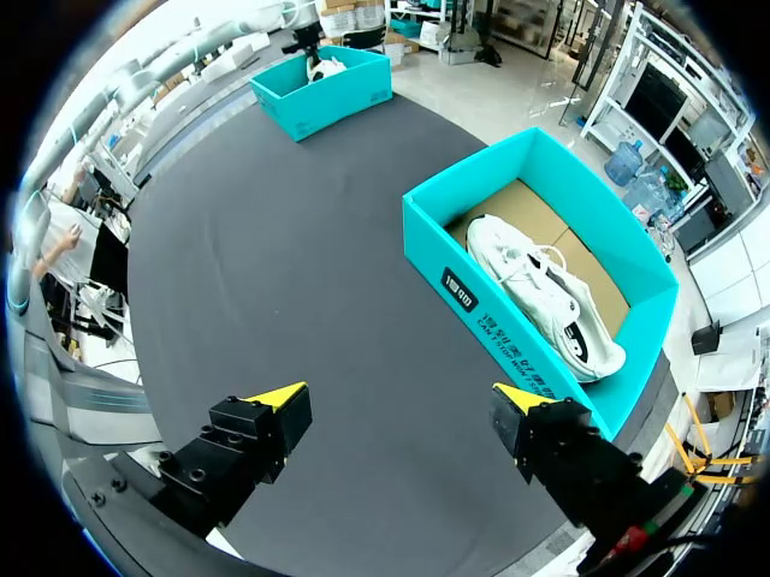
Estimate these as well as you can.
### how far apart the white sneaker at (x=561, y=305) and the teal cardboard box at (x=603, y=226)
Straight line: 21.4 centimetres.

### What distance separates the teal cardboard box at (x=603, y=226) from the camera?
Close to 32.4 centimetres.

